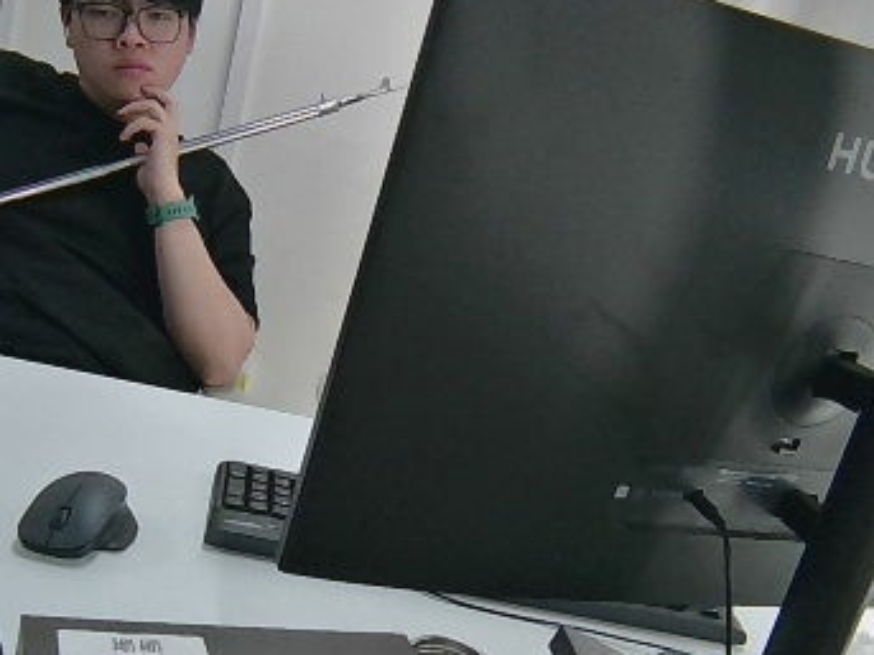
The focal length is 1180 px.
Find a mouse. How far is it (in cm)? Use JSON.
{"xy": [80, 516], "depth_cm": 83.5}
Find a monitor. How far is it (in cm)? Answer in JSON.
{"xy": [658, 200], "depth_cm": 55.1}
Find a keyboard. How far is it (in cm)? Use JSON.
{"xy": [250, 503], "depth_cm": 94.0}
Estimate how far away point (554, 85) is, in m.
0.510
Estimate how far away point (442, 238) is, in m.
0.531
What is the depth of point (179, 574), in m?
0.851
